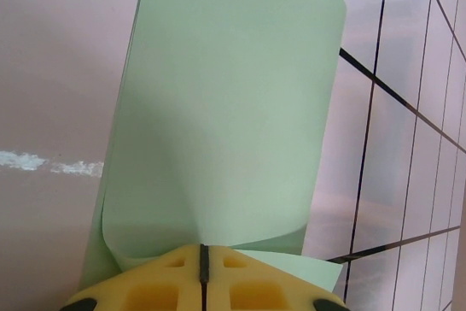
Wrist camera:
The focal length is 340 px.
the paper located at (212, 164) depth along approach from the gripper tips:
2 centimetres
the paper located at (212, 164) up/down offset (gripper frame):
up 2 centimetres
